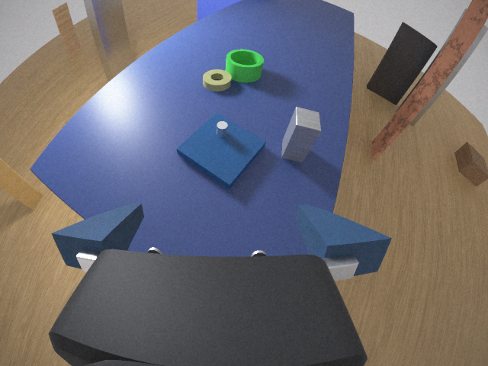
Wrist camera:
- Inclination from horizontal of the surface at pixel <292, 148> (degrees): 90
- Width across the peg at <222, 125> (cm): 2.0
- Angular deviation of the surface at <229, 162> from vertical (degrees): 90
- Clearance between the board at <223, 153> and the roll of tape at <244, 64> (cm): 14.5
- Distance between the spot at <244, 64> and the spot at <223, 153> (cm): 32.9
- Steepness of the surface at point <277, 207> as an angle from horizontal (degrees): 0
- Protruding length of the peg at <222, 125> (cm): 2.4
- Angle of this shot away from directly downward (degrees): 28
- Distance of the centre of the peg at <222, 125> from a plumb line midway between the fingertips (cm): 23.3
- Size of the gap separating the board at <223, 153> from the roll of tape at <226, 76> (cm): 9.2
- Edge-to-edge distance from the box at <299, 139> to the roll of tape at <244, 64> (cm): 19.9
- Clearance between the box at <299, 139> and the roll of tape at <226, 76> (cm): 19.4
